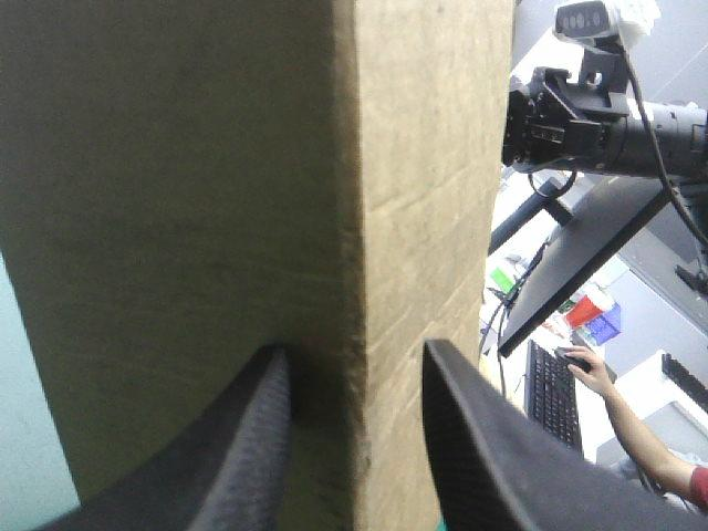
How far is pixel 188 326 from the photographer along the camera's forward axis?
129mm

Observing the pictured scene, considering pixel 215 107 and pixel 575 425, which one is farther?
pixel 575 425

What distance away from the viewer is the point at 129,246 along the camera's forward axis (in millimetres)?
128

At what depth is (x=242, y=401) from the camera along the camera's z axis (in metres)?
0.091

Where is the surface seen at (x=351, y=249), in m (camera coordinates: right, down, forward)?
(0.000, 0.002, 0.102)

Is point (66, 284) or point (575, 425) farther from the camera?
point (575, 425)

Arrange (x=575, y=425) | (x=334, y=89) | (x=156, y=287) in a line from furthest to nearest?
(x=575, y=425)
(x=156, y=287)
(x=334, y=89)

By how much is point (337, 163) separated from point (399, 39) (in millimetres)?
30

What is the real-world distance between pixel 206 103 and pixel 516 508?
0.084m

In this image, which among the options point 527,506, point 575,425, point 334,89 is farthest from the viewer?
point 575,425

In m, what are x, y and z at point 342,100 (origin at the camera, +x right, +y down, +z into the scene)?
(-0.001, -0.023, 0.093)

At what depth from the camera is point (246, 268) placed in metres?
0.114

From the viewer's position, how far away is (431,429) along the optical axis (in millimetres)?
109

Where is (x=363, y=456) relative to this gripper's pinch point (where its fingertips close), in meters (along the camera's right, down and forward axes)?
(0.001, 0.017, 0.002)

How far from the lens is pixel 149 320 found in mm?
134

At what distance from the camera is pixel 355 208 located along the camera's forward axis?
0.327 ft

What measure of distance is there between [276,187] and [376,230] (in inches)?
0.85

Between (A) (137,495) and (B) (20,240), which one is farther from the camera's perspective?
(B) (20,240)

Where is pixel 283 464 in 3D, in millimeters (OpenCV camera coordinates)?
(-13, 44, 108)

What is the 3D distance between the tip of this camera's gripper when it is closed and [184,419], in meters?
0.052

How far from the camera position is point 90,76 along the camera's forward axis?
0.115 metres

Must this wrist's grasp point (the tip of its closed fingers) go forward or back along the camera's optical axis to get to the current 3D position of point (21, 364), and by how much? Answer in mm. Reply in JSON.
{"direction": "forward", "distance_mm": 378}

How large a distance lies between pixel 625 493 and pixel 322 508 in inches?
3.26

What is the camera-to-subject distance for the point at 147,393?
146 millimetres

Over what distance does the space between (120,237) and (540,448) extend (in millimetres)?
100

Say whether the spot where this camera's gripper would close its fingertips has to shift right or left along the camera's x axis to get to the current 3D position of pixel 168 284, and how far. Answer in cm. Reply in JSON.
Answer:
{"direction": "left", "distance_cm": 4.3}

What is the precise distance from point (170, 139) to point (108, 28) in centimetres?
2.5
